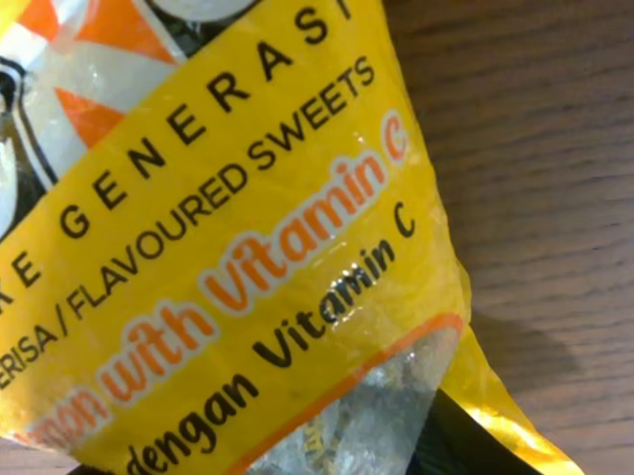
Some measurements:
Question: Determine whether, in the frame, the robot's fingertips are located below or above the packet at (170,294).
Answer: Below.

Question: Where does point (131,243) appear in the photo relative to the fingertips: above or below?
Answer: Above.

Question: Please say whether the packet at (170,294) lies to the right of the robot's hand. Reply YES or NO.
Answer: NO.

